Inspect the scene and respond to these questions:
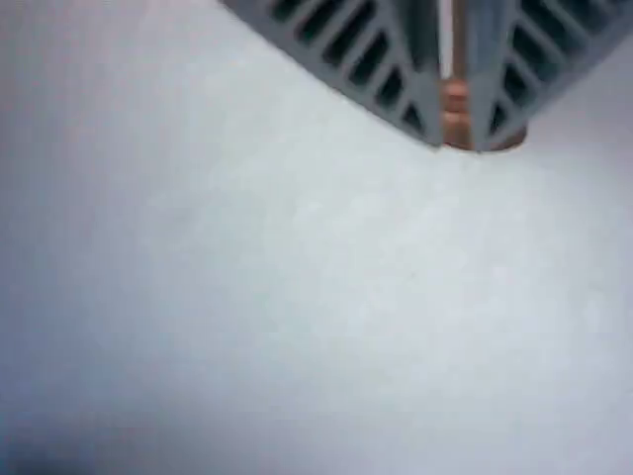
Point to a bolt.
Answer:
(455, 99)

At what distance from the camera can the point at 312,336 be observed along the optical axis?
0.575 feet

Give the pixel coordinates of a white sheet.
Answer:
(297,318)

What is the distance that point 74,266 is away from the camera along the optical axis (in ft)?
0.586

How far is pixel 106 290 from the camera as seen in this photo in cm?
17.7
